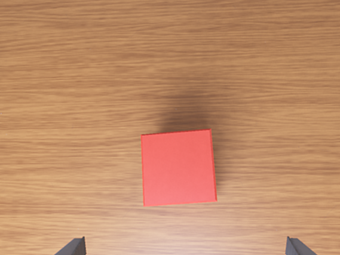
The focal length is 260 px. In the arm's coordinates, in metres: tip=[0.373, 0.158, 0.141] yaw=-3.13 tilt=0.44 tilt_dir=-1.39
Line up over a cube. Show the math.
Cube: pixel (178, 168)
Spot straight below the gripper: (197, 213)
Error right in the picture ≈ -0.013 m
Error up in the picture ≈ 0.038 m
Picture right, in the arm's axes = (cos(yaw), sin(yaw)) = (cos(-3.13), sin(-3.13)) = (-1.000, -0.012)
Picture up, in the arm's axes = (-sin(yaw), cos(yaw)) = (0.012, -1.000)
Move = error right · picture right + error up · picture up = -0.013 · (-1.000, -0.012) + 0.038 · (0.012, -1.000) = (0.013, -0.038) m
Goal = tip + move = (0.373, 0.158) + (0.013, -0.038) = (0.386, 0.120) m
Length of the move = √(0.013² + (-0.038)²) = 0.040 m
Already lined up (within 0.02 m)? 0.040 ≥ 0.02, so no
